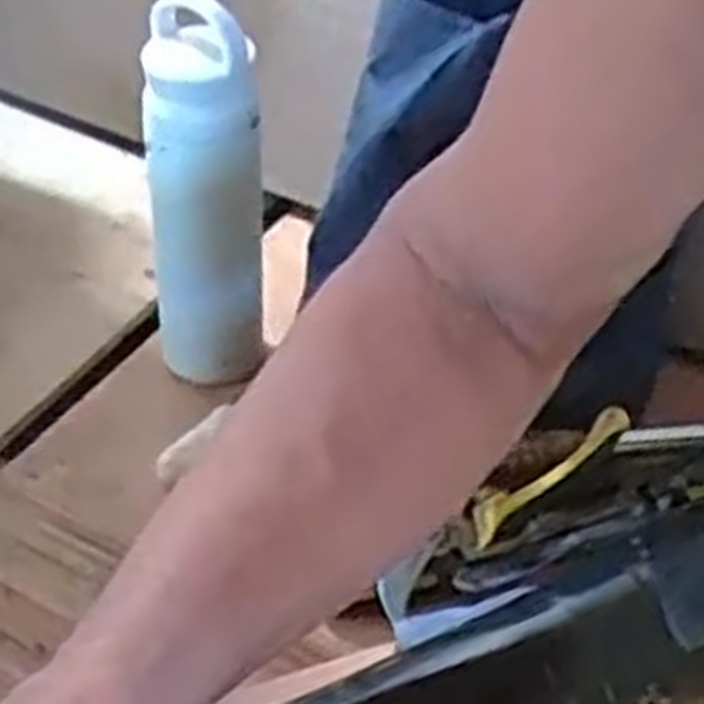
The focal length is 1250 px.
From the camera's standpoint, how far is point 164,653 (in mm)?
347

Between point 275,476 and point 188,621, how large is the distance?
52mm

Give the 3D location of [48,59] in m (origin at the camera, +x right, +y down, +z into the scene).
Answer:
(-0.252, -0.241, 1.048)

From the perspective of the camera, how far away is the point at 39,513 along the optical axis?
0.745m

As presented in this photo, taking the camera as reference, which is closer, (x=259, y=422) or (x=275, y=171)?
(x=259, y=422)

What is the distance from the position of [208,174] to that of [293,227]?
7.55 inches

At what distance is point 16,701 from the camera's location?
0.343 metres

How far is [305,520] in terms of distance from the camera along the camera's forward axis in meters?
0.379

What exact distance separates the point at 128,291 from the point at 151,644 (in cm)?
56.2

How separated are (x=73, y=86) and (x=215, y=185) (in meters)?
0.393

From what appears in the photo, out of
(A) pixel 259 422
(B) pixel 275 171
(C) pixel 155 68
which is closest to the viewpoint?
(A) pixel 259 422

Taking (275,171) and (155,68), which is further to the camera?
(275,171)

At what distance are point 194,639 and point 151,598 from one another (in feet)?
0.057

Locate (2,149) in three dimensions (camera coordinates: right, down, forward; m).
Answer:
(-0.284, -0.164, 1.015)

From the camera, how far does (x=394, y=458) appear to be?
0.402 meters

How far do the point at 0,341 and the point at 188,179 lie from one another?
21.5cm

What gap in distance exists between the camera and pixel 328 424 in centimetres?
38.7

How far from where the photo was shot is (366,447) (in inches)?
15.55

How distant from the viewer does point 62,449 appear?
0.756 metres

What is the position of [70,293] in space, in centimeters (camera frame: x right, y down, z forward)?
(-20.0, -4.2, 88.3)

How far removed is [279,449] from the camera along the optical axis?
15.06 inches

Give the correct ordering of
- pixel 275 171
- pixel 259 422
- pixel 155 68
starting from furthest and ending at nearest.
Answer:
pixel 275 171 > pixel 155 68 > pixel 259 422
